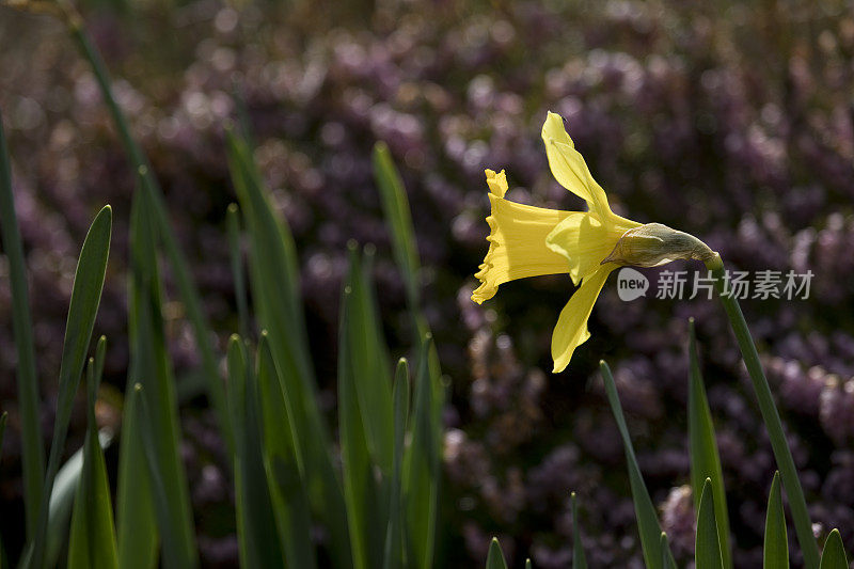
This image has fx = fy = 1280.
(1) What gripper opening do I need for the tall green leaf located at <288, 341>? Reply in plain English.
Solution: To grasp the tall green leaf located at <288, 341>, the gripper must open about 1.5 cm.
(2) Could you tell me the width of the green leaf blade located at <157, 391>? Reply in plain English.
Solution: The true width of the green leaf blade located at <157, 391> is 1.2 cm.
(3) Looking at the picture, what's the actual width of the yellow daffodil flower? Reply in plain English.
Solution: The yellow daffodil flower has a width of 7.1 cm.
